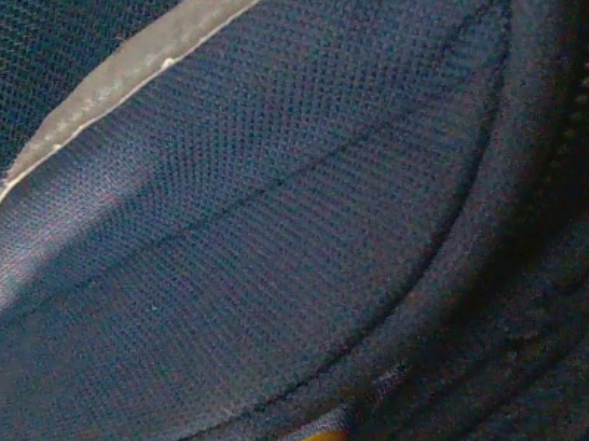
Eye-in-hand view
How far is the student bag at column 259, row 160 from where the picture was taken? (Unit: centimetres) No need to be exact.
I'd estimate 8 centimetres.

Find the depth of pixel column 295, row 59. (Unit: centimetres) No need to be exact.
That's 7 centimetres.

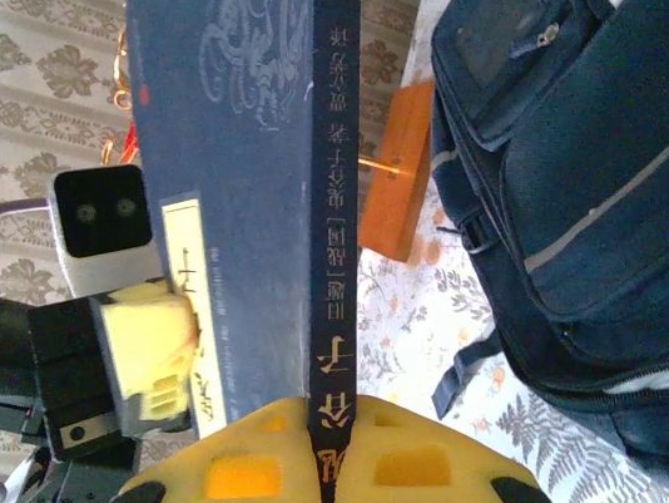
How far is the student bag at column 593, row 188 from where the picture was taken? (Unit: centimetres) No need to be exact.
I'd estimate 27 centimetres.

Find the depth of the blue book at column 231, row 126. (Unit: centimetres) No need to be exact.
That's 11 centimetres.

